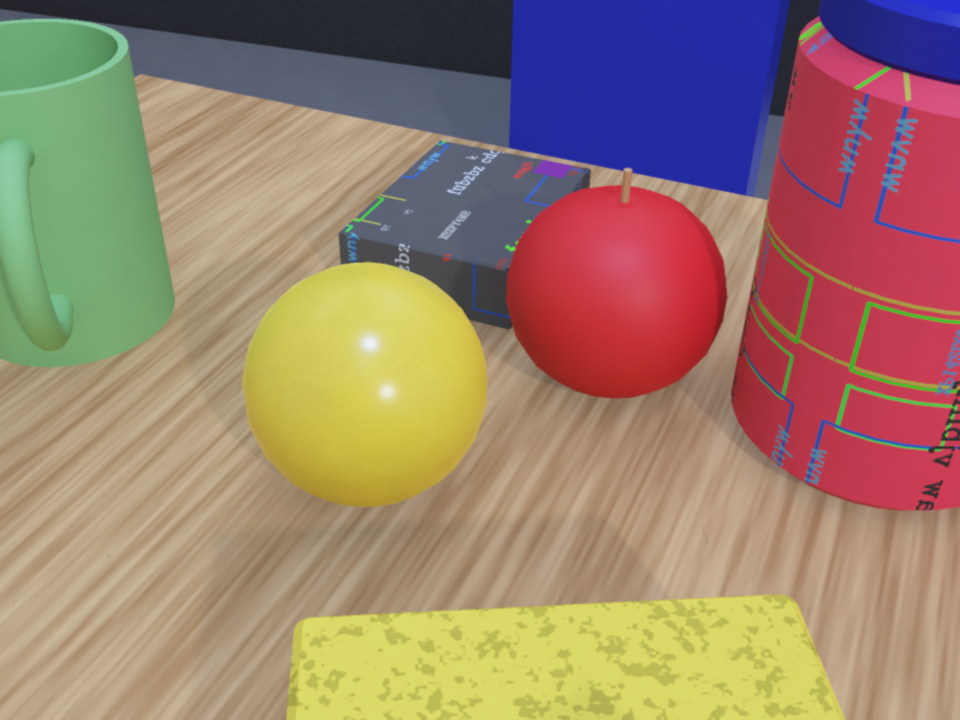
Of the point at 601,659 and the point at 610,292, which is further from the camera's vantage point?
the point at 610,292

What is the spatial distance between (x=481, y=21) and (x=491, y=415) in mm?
2677

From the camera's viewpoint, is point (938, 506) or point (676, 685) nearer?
point (676, 685)

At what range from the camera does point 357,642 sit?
0.21m

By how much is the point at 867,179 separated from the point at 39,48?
10.56 inches

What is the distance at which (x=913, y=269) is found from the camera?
251 millimetres

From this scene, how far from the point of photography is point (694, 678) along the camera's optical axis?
203 millimetres

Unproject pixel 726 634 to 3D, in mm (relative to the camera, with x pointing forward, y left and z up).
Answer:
(212, -50, -56)

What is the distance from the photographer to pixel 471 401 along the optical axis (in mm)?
274

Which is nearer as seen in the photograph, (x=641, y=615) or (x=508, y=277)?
(x=641, y=615)

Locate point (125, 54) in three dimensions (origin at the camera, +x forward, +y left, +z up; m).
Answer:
(0.324, 0.109, 0.094)

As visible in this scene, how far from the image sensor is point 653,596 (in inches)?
10.73

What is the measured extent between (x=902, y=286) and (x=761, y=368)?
0.06 meters

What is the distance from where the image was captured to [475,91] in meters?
2.83

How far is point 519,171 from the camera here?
41.8 cm

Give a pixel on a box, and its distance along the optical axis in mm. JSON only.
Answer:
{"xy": [460, 221], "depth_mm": 384}

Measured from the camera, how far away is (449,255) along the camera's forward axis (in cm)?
36.4

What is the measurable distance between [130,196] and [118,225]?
10 millimetres
